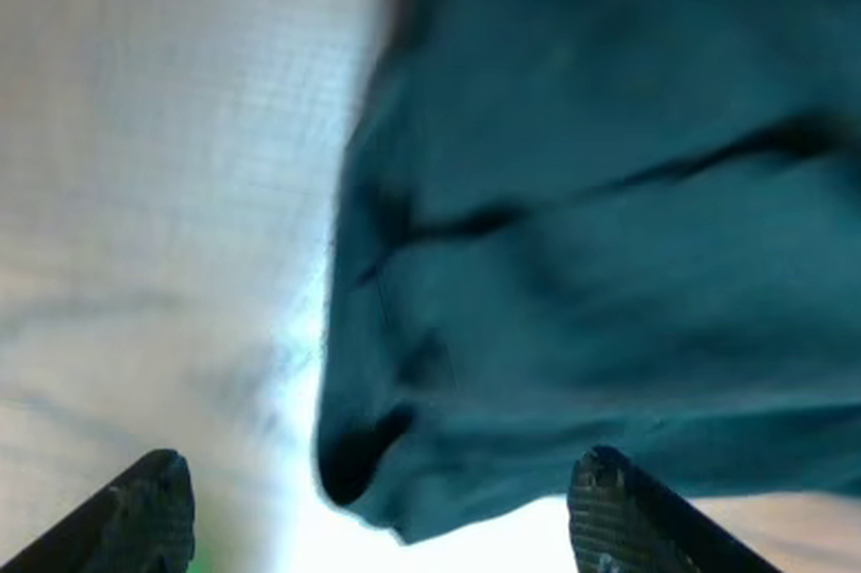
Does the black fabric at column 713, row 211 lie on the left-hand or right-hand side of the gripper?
right

